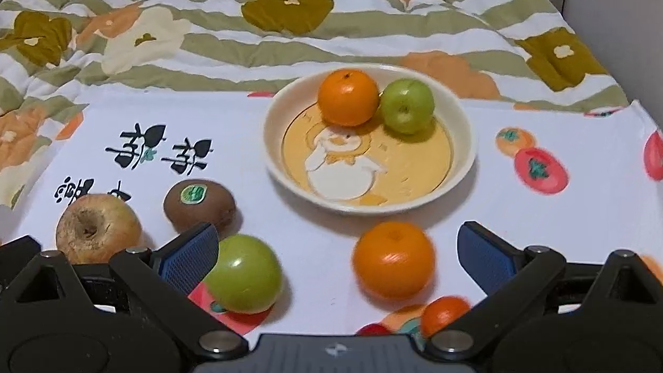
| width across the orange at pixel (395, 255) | 2.2 in |
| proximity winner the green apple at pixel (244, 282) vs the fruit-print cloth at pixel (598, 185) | the green apple |
